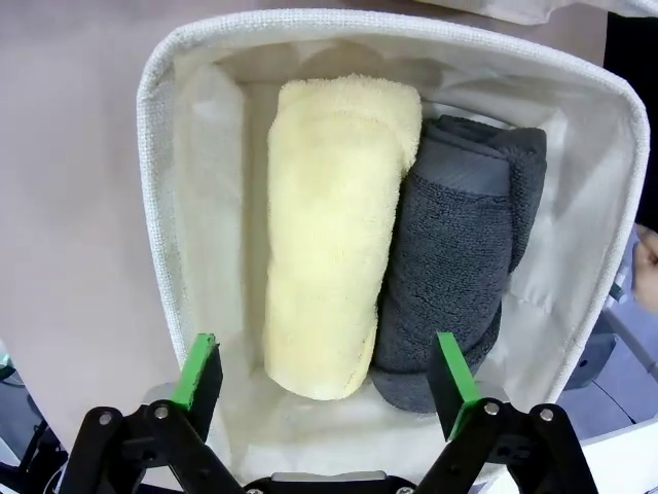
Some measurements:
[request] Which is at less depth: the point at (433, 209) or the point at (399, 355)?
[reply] the point at (433, 209)
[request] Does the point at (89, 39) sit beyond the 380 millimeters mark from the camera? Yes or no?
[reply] no
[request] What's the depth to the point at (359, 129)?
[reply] 176 millimeters
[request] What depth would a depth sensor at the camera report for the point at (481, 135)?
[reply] 183 millimeters
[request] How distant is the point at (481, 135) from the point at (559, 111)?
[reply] 70 millimeters
